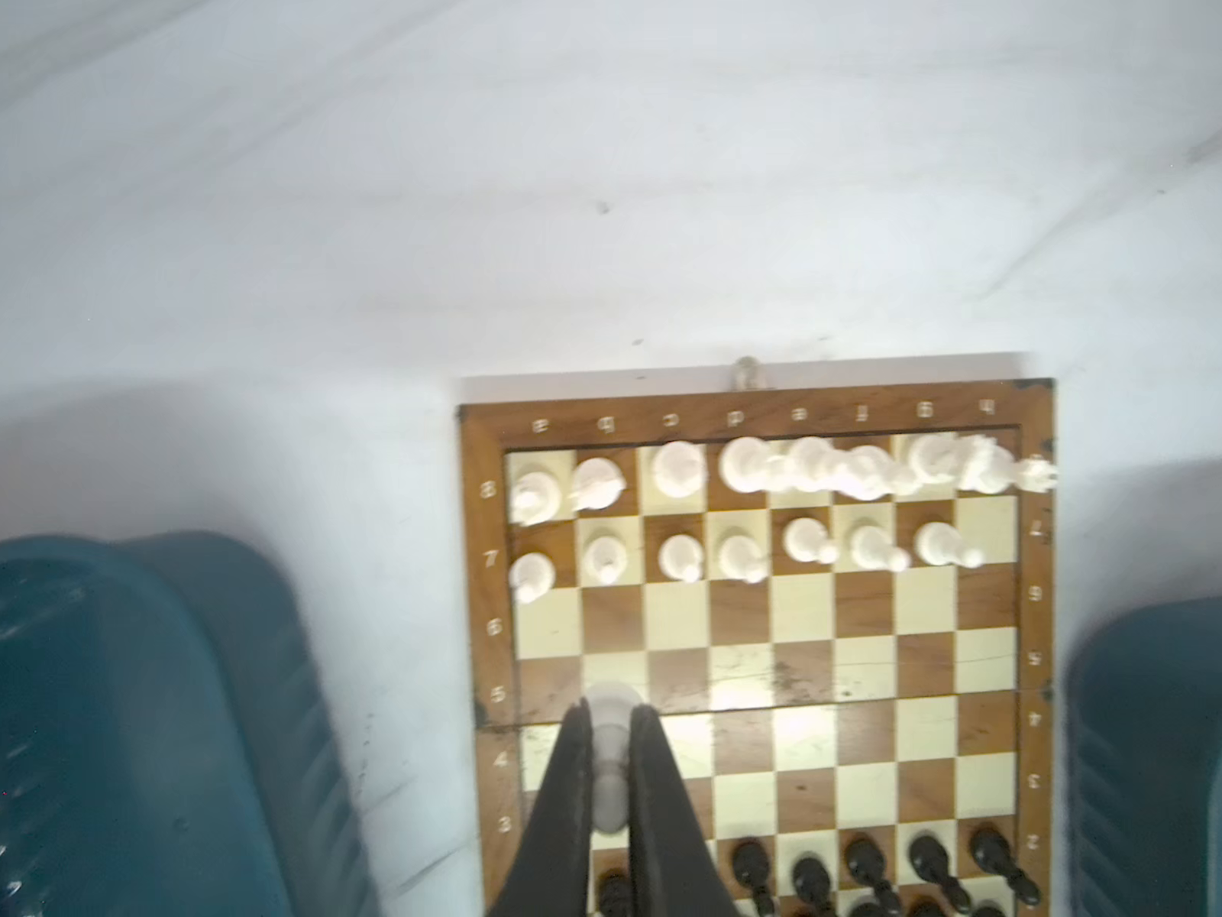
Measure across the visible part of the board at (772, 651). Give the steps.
Real span ~ 23.8 cm
Opposite edges: (471, 656), (1052, 648)
Span in pixels = sqrt((1052 - 471)**2 + (656 - 648)**2) = 581 px
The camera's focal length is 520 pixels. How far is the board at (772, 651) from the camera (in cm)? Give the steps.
Distance = focal length * real span / span in pixels = 520 * 23.8 / 581 = 21.3 cm
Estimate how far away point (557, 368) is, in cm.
21.3
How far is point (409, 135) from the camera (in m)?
0.206
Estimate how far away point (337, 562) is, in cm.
21.3
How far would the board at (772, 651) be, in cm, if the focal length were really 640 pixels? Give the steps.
Distance = focal length * real span / span in pixels = 640 * 23.8 / 581 = 26.2 cm
